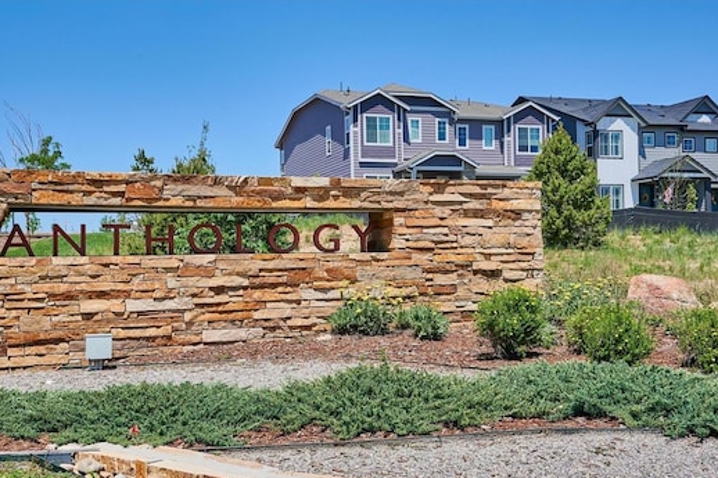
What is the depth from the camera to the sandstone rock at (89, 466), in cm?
463.3
